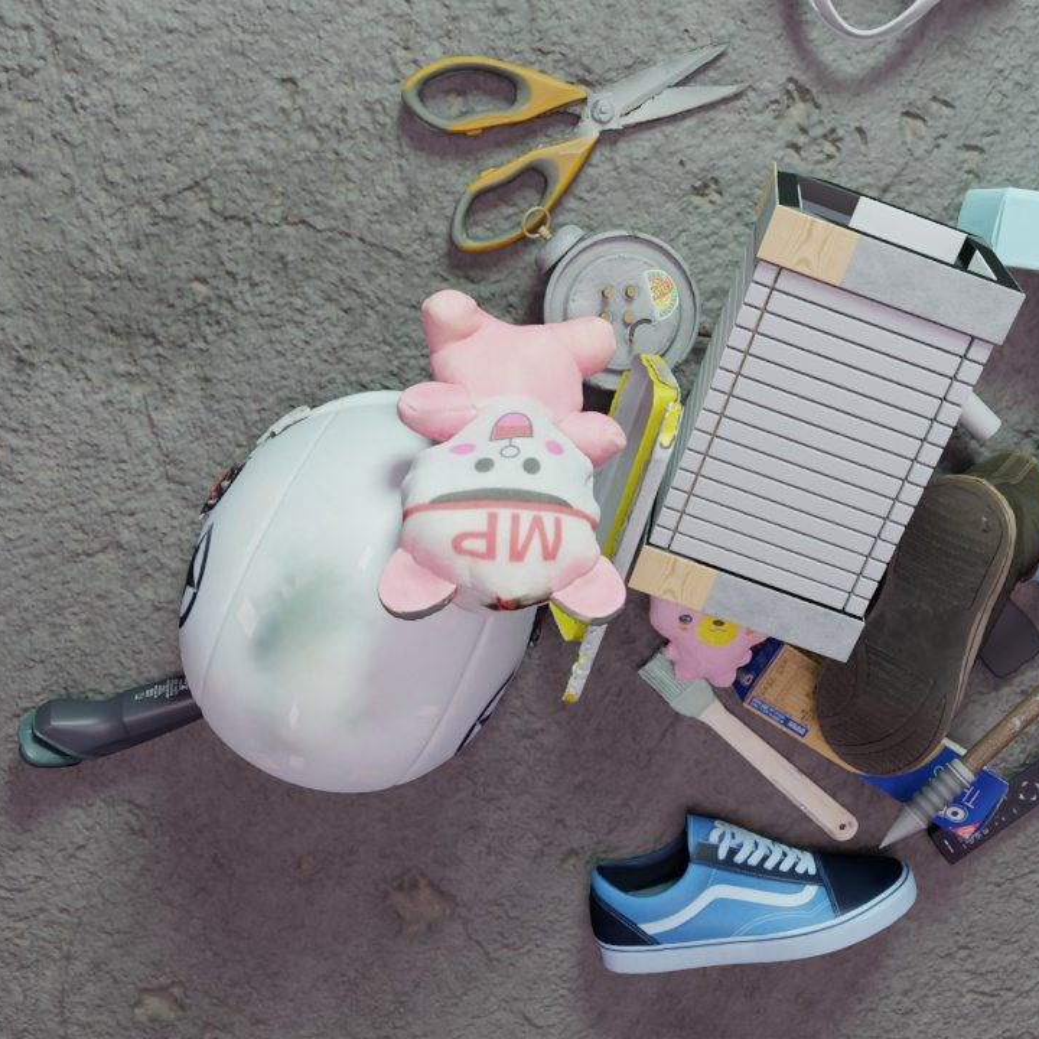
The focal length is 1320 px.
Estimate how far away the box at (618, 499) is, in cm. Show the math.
Opposite edges: (660, 358), (563, 700)
Actual size across the view ≈ 22.8 cm
Size in pixels = √((660 − 563)² + (700 − 358)²) = 355 px
Distance from the camera = focal length × actual size ÷ size in pixels = 1320 × 22.8 ÷ 355 = 84.8 cm
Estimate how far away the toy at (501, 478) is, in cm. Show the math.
Opposite edges: (463, 292), (465, 609)
Actual size across the view ≈ 18.7 cm
Size in pixels = √((465 − 463)² + (609 − 292)²) = 317 px
Distance from the camera = focal length × actual size ÷ size in pixels = 1320 × 18.7 ÷ 317 = 77.9 cm
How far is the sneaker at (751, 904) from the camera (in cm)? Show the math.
Opposite edges: (588, 904), (913, 873)
Actual size across the view ≈ 23.9 cm
Size in pixels = √((913 − 588)² + (904 − 873)²) = 326 px
Distance from the camera = focal length × actual size ÷ size in pixels = 1320 × 23.9 ÷ 326 = 96.8 cm
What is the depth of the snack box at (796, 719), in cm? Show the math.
Opposite edges: (748, 662), (992, 812)
Actual size across the view ≈ 20.9 cm
Size in pixels = √((992 − 748)² + (812 − 662)²) = 286 px
Distance from the camera = focal length × actual size ÷ size in pixels = 1320 × 20.9 ÷ 286 = 96.5 cm
